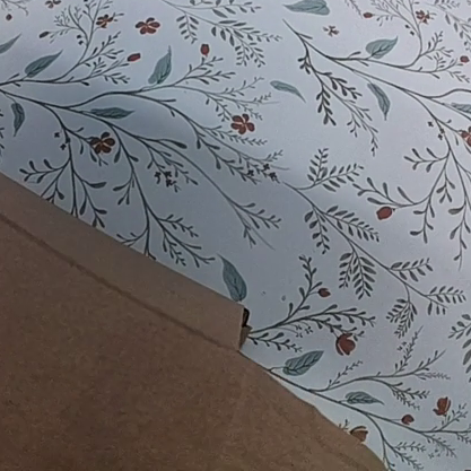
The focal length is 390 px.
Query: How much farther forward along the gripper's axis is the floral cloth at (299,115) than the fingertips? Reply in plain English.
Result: The floral cloth at (299,115) lies ahead of the gripper tips, along the gripper axis, by 16.8 cm.
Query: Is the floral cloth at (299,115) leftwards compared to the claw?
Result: no
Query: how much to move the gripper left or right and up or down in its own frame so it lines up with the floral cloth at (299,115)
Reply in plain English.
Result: The in-plane displacement from the gripper axis to the floral cloth at (299,115) amounts to 7.0 cm to the right and 3.7 cm up.
